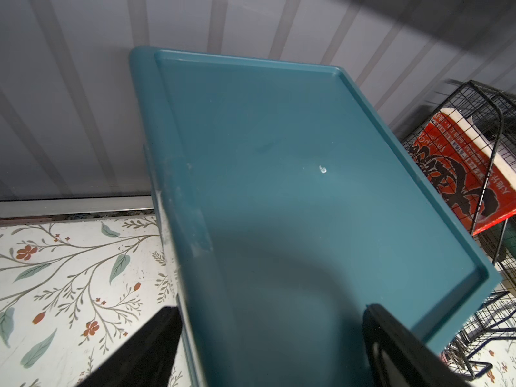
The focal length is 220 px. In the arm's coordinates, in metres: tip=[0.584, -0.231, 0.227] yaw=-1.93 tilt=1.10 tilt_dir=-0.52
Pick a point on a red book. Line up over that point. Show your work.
Red book: pixel (450, 151)
Going straight down, the gripper lands at: (268, 315)
Offset right in the image ≈ 0.267 m
Offset up in the image ≈ 0.196 m
Image right, in the arm's axes = (cos(yaw), sin(yaw)) = (cos(-1.93), sin(-1.93)) = (-0.352, -0.936)
Image up, in the arm's axes = (-sin(yaw), cos(yaw)) = (0.936, -0.352)
Move = offset right × image right + offset up × image up = 0.267 × (-0.352, -0.936) + 0.196 × (0.936, -0.352) = (0.089, -0.319) m
New position = tip + move = (0.584, -0.231) + (0.089, -0.319) = (0.673, -0.550) m
Distance to move = √(0.089² + (-0.319)²) = 0.331 m
Already lined up (within 0.02 m)? 0.331 ≥ 0.02, so no
